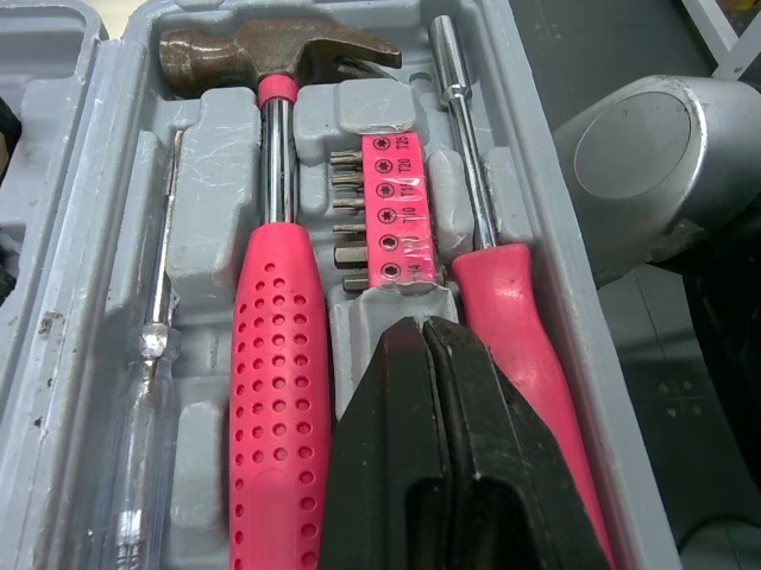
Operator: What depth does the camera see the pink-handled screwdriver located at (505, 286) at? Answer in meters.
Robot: 0.104 meters
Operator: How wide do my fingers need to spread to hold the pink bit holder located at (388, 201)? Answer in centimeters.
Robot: 1.6 centimeters
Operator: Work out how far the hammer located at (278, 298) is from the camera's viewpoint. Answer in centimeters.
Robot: 10.5 centimeters
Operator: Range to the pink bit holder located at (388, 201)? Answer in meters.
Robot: 0.116 meters
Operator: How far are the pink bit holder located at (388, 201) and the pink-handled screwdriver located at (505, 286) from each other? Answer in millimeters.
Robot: 36 millimeters
